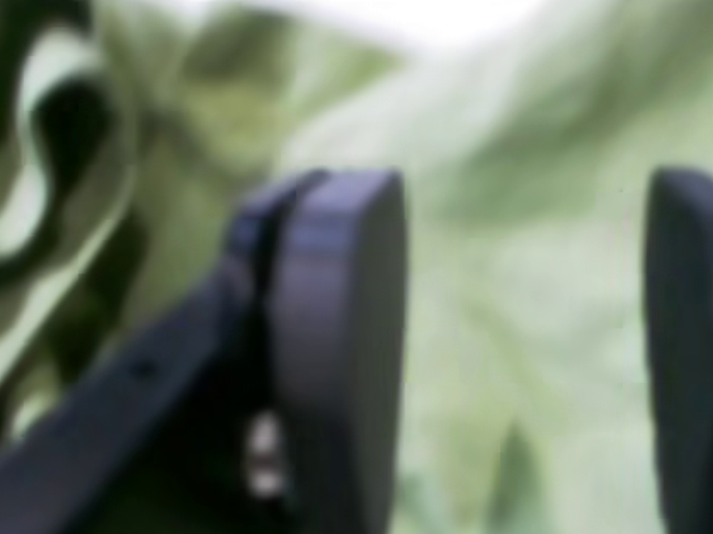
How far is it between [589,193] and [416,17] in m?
0.065

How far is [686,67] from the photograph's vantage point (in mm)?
182

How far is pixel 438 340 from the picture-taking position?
7.90 inches

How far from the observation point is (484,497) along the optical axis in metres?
0.192

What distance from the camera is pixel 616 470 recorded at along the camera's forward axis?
7.13 inches

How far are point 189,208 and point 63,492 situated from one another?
164 mm

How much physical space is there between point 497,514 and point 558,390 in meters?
0.029

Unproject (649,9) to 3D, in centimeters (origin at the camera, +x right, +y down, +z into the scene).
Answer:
(5.8, -5.2, 18.0)

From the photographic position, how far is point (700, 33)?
0.591ft

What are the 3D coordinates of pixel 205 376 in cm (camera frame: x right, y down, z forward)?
(-1.3, 1.0, 8.4)

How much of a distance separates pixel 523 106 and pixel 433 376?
60 mm

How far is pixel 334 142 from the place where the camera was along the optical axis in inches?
8.50

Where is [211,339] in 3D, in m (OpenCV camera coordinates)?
(-0.013, 0.007, 0.088)

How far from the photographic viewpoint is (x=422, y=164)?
201mm

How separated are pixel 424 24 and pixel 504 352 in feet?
0.270

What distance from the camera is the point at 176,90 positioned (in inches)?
9.53

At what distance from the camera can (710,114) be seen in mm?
182
